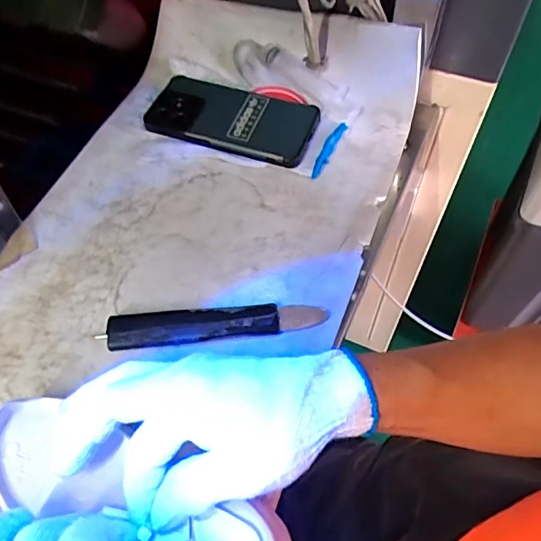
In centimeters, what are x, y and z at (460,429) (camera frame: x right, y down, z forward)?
(12.5, 10.4, 33.0)

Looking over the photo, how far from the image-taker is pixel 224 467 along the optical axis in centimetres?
28.6

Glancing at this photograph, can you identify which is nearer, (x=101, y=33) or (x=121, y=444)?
(x=121, y=444)

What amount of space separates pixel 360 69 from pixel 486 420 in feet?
1.141

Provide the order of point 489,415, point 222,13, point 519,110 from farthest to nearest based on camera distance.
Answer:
point 519,110 → point 222,13 → point 489,415

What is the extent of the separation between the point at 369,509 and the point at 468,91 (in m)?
0.428

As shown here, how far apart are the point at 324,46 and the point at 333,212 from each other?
0.177 meters

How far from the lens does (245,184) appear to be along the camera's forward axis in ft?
1.559

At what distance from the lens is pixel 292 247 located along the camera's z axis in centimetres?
44.1

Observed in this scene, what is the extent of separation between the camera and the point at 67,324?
0.405 m

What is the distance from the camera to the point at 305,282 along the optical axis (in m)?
0.420

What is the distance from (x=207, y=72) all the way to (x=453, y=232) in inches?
35.65

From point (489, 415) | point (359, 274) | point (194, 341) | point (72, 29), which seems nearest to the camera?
point (489, 415)

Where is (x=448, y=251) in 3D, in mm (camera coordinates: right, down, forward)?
(457, -50, 1296)

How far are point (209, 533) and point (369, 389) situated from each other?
132 millimetres

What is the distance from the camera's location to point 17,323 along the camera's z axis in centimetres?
40.3

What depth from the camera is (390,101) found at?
1.630ft

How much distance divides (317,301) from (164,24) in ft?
1.183

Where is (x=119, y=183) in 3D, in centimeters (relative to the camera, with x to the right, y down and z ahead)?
(-14.4, -8.3, 48.1)

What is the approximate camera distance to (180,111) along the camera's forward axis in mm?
505

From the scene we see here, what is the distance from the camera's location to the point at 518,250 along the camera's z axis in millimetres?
808

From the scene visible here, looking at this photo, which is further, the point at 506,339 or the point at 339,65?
the point at 339,65

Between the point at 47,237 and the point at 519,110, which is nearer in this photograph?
the point at 47,237
